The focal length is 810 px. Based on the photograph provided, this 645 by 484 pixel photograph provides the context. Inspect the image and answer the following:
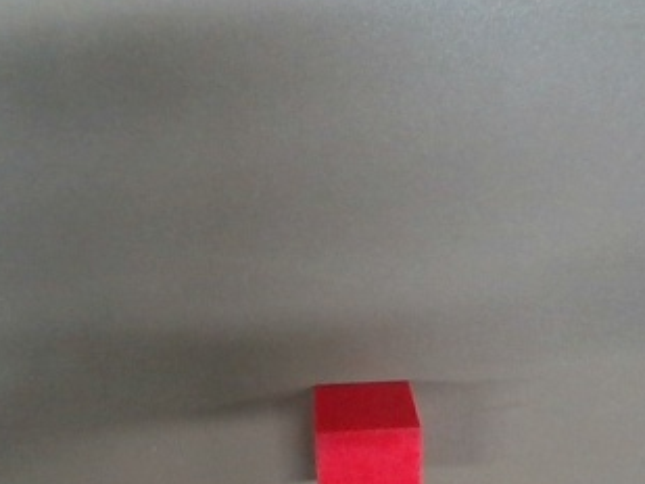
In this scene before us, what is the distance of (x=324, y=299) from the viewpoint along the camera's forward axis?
11.05 inches

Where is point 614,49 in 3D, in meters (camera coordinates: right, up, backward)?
(0.092, 0.060, -0.258)

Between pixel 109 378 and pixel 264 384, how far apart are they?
5.5cm

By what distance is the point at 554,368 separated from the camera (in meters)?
0.29

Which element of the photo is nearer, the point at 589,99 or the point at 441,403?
the point at 589,99

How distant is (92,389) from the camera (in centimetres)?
28.8

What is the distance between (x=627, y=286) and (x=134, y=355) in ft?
0.57

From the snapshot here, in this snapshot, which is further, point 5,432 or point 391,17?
point 5,432

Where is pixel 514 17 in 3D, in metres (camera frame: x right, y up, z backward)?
(0.059, 0.069, -0.255)

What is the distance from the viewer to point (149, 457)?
0.973 ft

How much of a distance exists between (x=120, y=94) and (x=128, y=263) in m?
0.06

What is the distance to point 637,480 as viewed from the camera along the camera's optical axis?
0.30m

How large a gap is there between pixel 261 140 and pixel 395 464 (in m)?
0.11

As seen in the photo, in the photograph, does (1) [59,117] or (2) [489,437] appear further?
(2) [489,437]

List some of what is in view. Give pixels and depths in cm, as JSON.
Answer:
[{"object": "red cube", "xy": [370, 447], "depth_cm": 26.0}]

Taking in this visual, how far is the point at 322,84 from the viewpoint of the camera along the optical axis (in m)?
0.26

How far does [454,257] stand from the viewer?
27.7 cm

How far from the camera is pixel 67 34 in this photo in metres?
0.25
